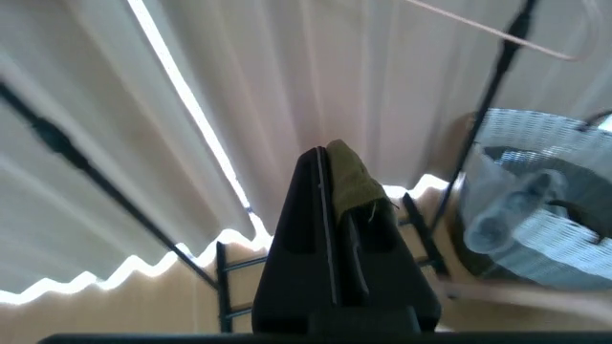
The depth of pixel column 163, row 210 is 91.0 cm.
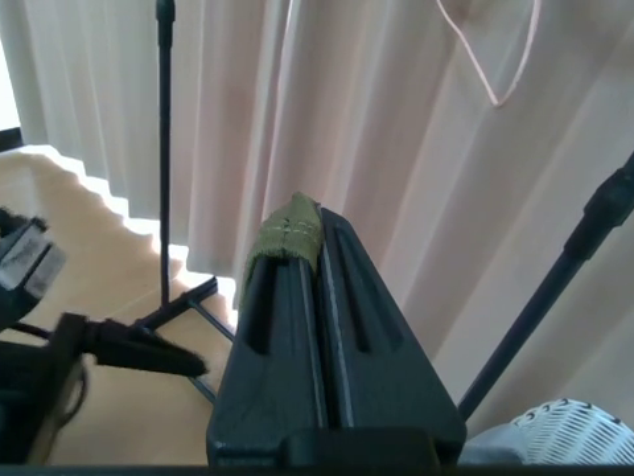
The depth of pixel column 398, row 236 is 82.2 cm.
